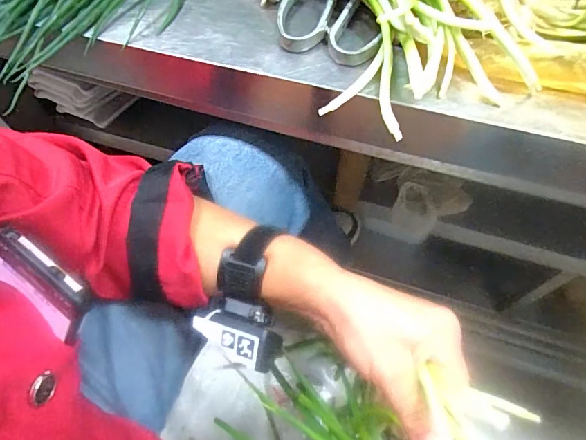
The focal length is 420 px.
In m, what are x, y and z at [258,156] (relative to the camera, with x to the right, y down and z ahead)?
(-0.034, -0.061, 0.386)

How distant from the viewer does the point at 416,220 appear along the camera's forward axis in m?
0.592

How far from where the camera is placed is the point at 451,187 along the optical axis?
59.7 centimetres

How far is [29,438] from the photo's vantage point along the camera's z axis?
0.216m

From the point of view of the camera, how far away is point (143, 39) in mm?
322

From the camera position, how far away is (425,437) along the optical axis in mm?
269

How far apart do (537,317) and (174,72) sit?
78.6 centimetres

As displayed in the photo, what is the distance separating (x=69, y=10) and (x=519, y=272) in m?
0.777

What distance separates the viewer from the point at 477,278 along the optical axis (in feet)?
2.616

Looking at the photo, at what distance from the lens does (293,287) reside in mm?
299

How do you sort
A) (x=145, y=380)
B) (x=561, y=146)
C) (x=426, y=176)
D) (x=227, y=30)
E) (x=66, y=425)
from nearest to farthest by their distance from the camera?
(x=66, y=425)
(x=561, y=146)
(x=227, y=30)
(x=145, y=380)
(x=426, y=176)

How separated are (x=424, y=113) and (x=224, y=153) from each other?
0.181 meters

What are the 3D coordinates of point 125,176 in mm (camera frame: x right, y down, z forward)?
(-139, -37, 334)

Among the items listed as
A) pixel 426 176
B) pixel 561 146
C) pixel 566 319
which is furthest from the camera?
pixel 566 319

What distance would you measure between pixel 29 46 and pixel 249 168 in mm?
211

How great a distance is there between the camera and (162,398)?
427mm

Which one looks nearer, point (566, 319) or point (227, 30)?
point (227, 30)

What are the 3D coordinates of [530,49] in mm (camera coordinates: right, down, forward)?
(163, -119, 284)

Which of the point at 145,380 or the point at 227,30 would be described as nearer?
the point at 227,30

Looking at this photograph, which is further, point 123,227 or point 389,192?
point 389,192

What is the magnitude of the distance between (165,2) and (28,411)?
0.318 m

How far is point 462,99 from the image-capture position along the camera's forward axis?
0.976 ft

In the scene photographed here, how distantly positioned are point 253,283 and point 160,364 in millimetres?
176
